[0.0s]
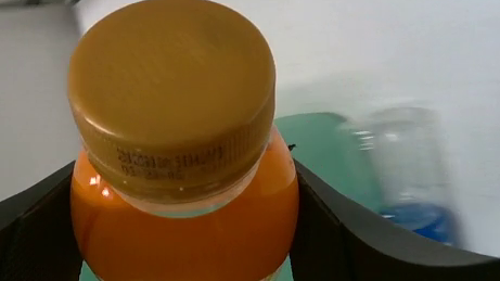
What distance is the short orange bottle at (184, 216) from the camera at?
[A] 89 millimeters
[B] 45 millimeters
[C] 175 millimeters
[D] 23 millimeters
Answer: [A]
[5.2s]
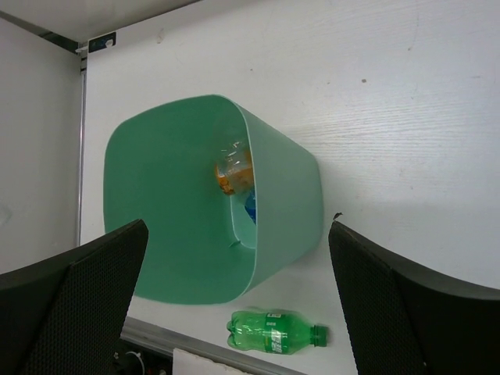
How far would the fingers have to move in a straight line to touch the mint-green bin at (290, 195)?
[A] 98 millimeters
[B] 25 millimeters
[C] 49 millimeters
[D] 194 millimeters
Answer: [D]
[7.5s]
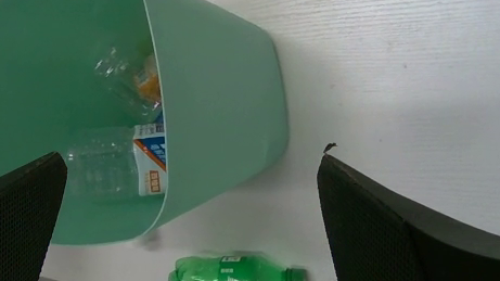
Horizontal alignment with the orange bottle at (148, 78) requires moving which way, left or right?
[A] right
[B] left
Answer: [B]
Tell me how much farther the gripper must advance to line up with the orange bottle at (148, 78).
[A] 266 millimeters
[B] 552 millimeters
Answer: [A]
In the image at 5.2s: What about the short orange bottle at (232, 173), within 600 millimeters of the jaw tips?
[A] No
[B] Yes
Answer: [B]
